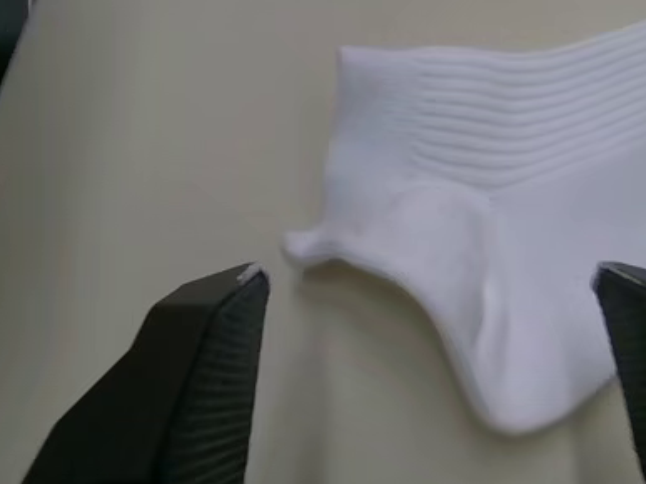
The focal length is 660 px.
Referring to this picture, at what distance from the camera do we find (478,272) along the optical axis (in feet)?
0.457

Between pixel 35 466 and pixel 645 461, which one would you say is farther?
pixel 645 461

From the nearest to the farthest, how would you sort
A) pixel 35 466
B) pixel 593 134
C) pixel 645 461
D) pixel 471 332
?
pixel 35 466, pixel 645 461, pixel 471 332, pixel 593 134

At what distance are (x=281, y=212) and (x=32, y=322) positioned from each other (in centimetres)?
5.9

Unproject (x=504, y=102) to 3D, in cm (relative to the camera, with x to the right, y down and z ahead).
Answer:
(4.6, -3.6, 16.3)

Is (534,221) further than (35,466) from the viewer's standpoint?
Yes

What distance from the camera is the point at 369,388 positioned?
0.137 m

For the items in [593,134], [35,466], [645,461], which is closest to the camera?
[35,466]

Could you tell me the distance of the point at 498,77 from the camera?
0.166m

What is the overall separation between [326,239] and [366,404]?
3.6 centimetres

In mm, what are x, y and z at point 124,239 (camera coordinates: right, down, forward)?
(-45, -1, 155)

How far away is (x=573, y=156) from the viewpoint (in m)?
0.158

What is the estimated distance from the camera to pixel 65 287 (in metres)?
0.151

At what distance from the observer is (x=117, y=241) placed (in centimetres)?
15.5

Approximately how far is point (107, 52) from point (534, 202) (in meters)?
0.117

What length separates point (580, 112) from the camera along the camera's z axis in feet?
0.532

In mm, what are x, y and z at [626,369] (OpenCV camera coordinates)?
(45, 19, 94)

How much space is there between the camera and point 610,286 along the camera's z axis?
0.101 meters

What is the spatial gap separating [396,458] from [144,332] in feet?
0.241

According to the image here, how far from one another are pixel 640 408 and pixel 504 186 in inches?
3.00

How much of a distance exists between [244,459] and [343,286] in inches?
2.28

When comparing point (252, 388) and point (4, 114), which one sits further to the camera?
point (4, 114)

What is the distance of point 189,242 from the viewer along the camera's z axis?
15.3 cm
